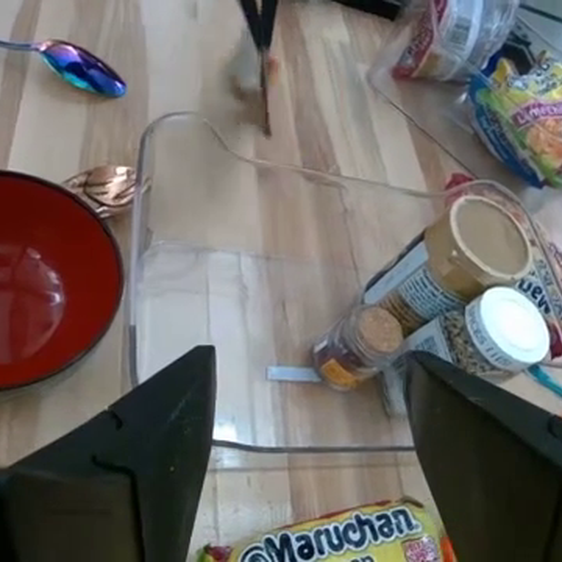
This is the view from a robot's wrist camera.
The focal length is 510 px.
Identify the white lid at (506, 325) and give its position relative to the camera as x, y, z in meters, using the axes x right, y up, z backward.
(0.127, -0.023, -0.267)
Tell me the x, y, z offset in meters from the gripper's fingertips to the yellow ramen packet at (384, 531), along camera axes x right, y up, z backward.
(0.051, -0.110, -0.152)
